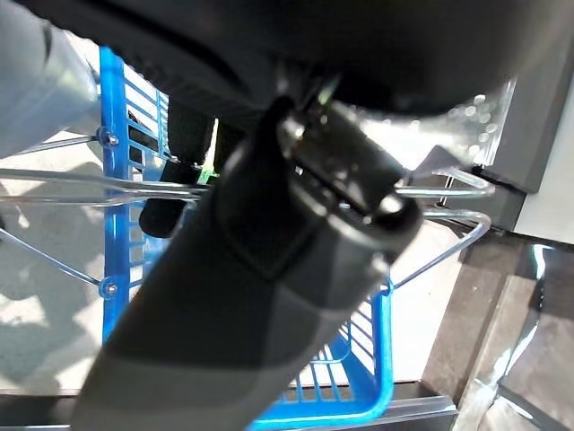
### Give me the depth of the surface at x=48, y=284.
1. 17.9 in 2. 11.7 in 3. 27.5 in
1.

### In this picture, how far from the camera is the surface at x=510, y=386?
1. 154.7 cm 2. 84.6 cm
2.

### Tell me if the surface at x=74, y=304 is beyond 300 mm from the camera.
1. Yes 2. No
1.

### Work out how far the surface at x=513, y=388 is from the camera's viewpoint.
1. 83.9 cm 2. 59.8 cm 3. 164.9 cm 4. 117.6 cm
1.

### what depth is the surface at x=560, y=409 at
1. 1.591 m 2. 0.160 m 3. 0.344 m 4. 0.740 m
4.

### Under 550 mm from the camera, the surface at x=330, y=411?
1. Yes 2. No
1.

